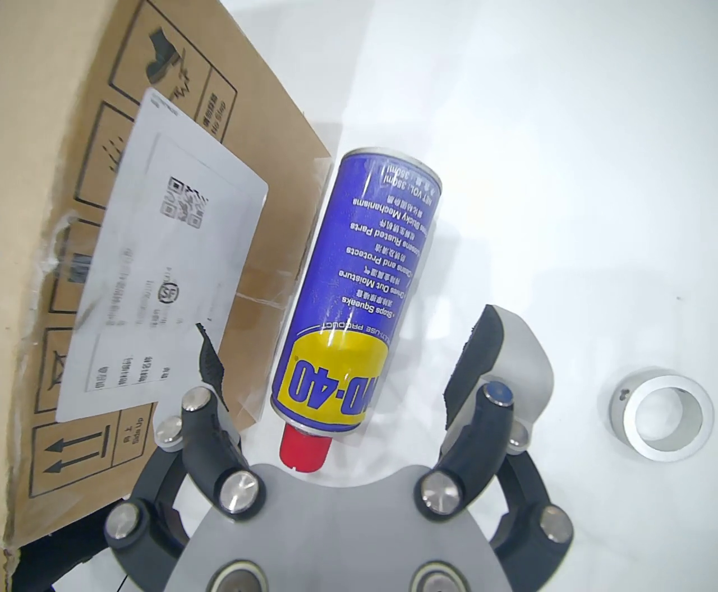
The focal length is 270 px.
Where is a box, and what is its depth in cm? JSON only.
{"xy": [81, 68], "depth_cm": 7.3}
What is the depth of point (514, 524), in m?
0.066
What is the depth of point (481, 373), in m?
0.077
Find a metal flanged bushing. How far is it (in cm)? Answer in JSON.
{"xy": [629, 403], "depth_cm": 15.2}
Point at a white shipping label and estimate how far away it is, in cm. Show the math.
Position in the image: (185, 204)
Endpoints: (121, 409), (207, 133)
Apparent span = √((207 - 121)² + (409 - 133)²) = 289 px
Real span ≈ 13.6 cm
Depth = focal length × real span / apparent span = 270 × 13.6 / 289 = 12.7 cm
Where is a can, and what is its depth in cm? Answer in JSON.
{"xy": [385, 194], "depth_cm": 14.7}
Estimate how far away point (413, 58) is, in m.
0.212
